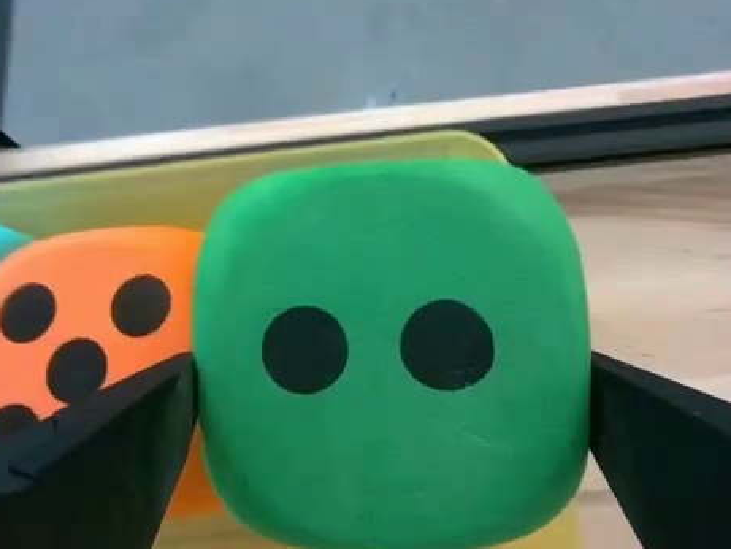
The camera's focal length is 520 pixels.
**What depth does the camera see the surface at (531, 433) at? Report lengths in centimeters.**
Estimated at 9.5 cm.

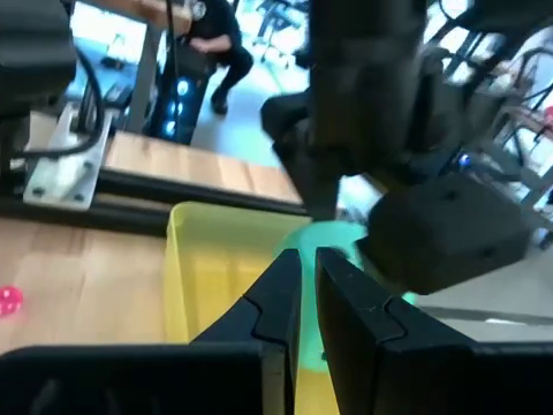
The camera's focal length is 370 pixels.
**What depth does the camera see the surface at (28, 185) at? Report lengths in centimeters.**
Estimated at 31.1 cm.

